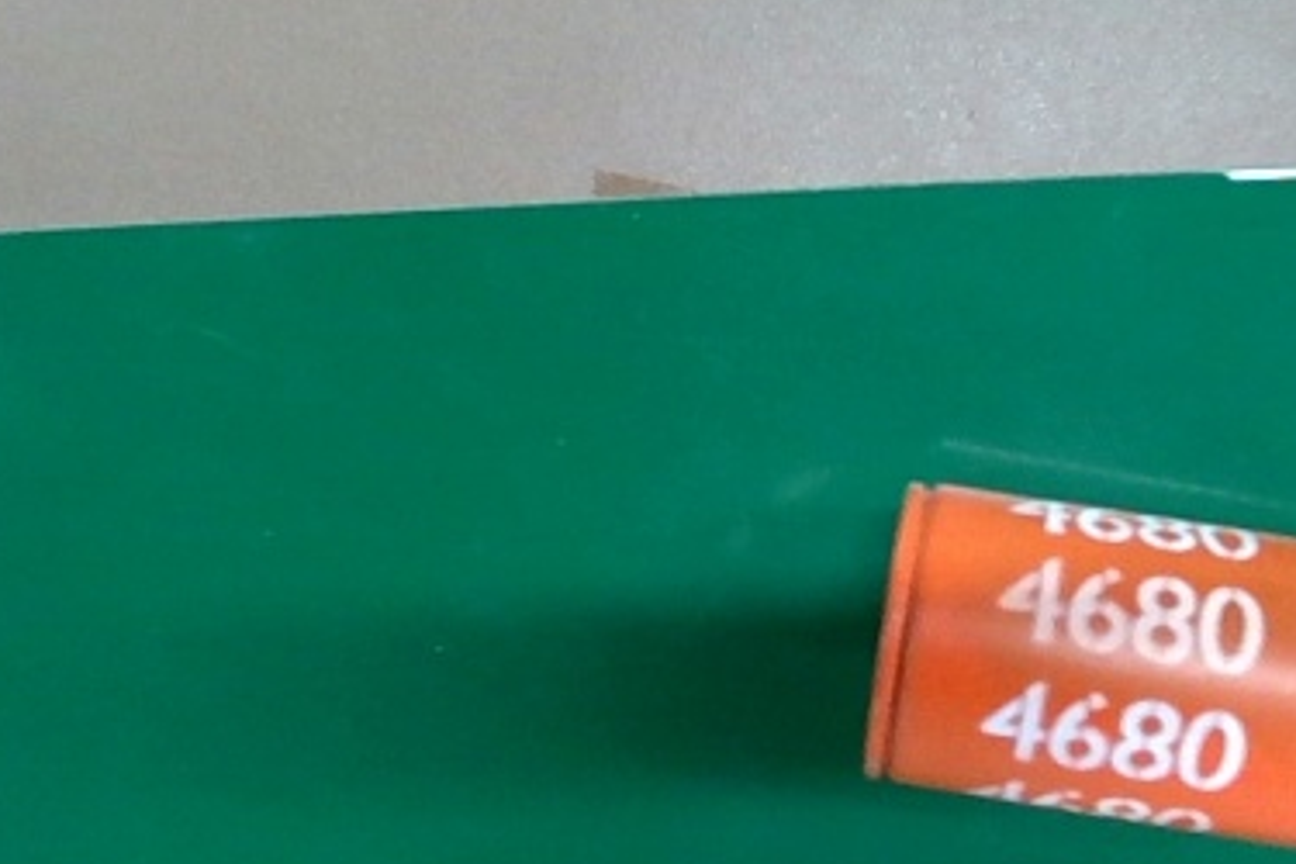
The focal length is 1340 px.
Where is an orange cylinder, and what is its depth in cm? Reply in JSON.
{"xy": [1173, 675], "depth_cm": 17.6}
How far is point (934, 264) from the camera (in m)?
0.214
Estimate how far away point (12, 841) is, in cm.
23.8
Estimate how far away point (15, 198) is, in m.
0.297
